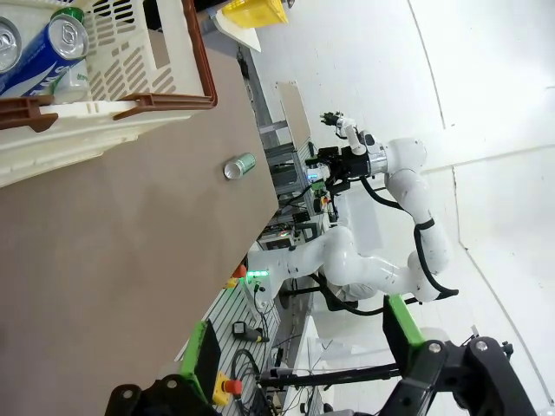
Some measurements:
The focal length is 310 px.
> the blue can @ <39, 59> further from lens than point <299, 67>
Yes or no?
no
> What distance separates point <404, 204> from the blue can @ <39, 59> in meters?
0.87 meters
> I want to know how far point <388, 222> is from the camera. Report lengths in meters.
4.31 meters
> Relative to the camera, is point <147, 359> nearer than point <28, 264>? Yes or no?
no
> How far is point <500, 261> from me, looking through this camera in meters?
3.35 meters
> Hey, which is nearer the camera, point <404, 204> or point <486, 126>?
point <404, 204>
